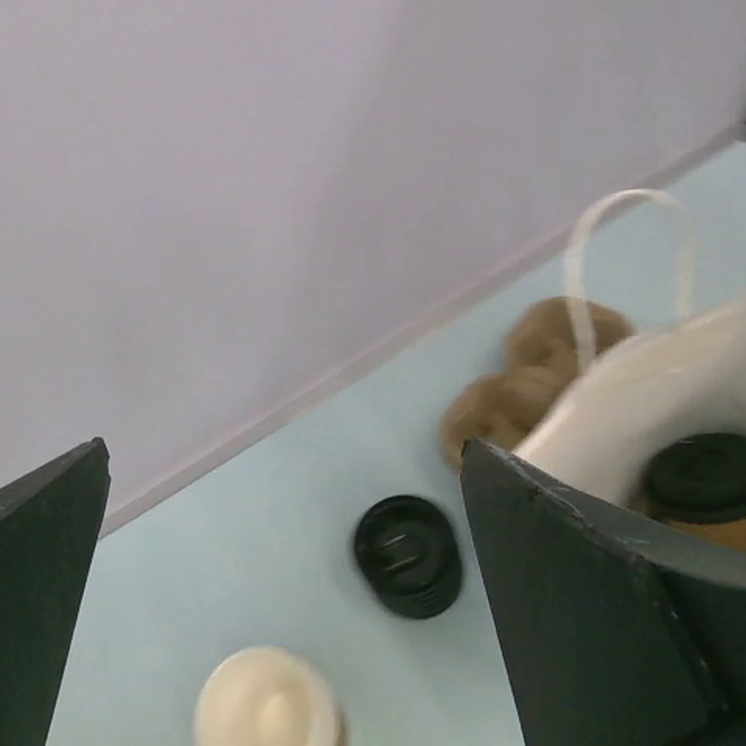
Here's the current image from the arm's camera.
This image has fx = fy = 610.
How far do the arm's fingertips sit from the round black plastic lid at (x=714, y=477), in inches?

15.9

